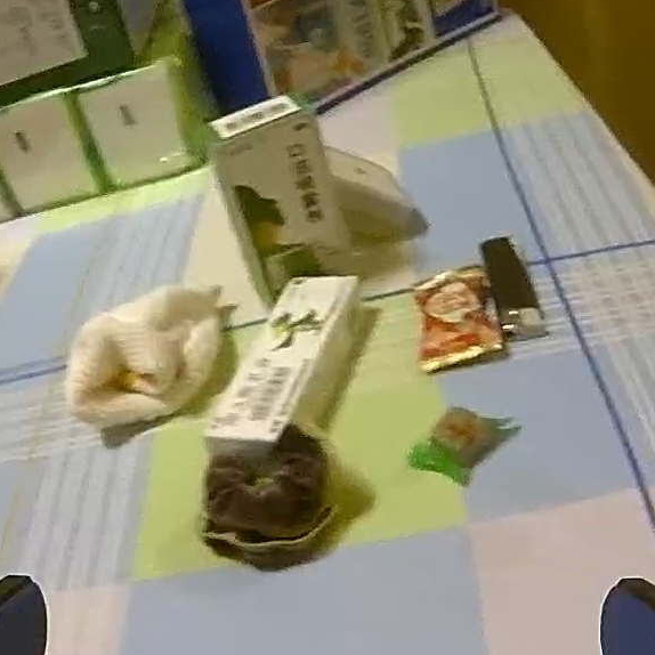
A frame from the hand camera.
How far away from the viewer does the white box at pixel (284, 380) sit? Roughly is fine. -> 0.41 meters
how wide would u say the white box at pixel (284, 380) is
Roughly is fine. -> 0.05 meters
